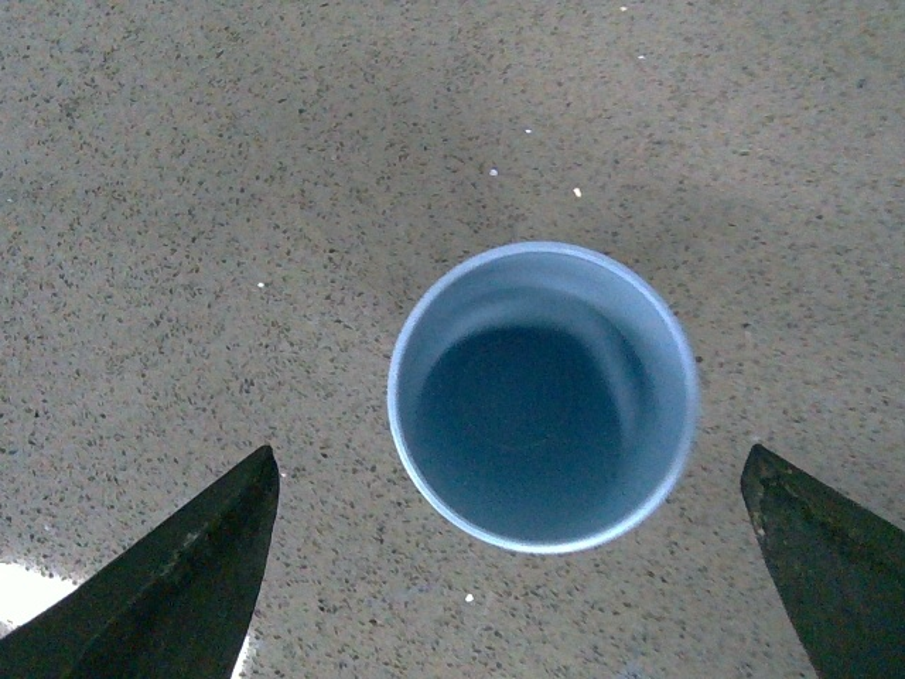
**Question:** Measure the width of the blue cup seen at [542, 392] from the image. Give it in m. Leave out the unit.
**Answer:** 0.078

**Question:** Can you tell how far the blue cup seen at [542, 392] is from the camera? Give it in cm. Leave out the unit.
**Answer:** 24.4

